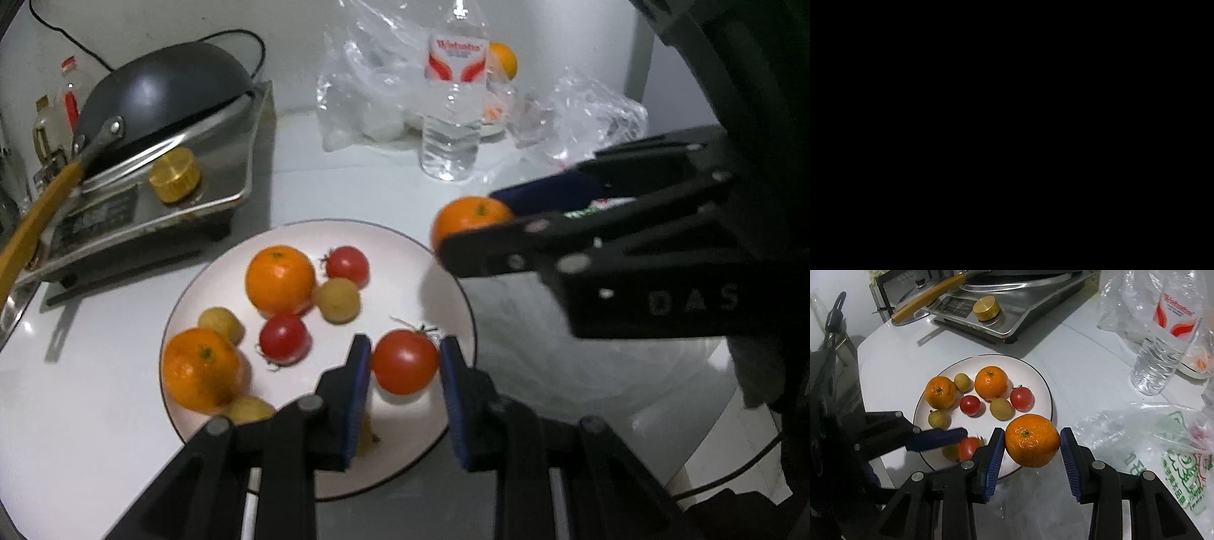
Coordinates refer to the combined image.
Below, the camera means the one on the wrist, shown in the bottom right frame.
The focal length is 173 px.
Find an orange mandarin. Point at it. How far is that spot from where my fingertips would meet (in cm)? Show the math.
Where the fingertips would meet: pixel (1033, 434), depth ≈ 12.9 cm
Orange mandarin: pixel (1032, 441), depth ≈ 10.6 cm
Ahead = object depth − fingertip depth = 10.6 − 12.9 = -2.3 cm
Right of the fingertips ≈ -0.1 cm
Down from the fingertips ≈ -0.2 cm
Straight-line distance = √(ahead² + right² + down²) = √((-2.3)² + (-0.1)² + (-0.2)²) = 2.3 cm
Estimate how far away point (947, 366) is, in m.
0.287
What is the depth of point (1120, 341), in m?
0.310
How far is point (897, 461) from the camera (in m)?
0.172
